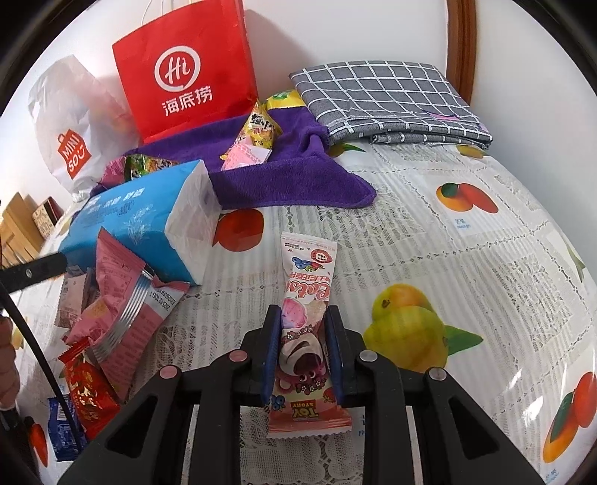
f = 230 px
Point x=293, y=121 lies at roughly 31.0 centimeters from the camera.
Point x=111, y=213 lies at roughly 12.6 centimeters from the camera.
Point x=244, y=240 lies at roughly 17.7 centimeters from the camera.
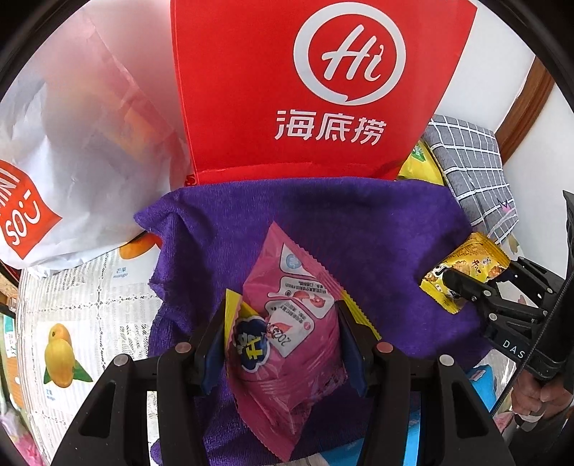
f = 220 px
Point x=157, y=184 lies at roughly 16.1 centimeters from the camera.
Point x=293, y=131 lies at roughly 15.1 centimeters from the camera.
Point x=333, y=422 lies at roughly 11.9 centimeters from the camera.
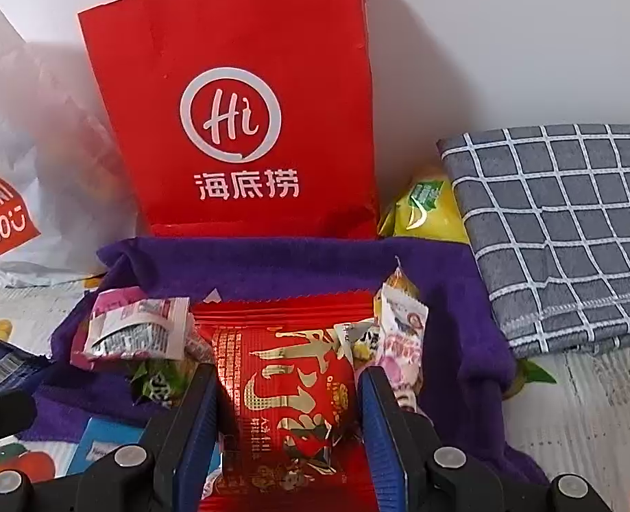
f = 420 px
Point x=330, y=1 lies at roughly 26.0 centimeters from the camera.
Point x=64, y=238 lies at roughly 37.4 centimeters from the camera.
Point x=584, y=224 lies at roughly 34.1 centimeters from the camera.
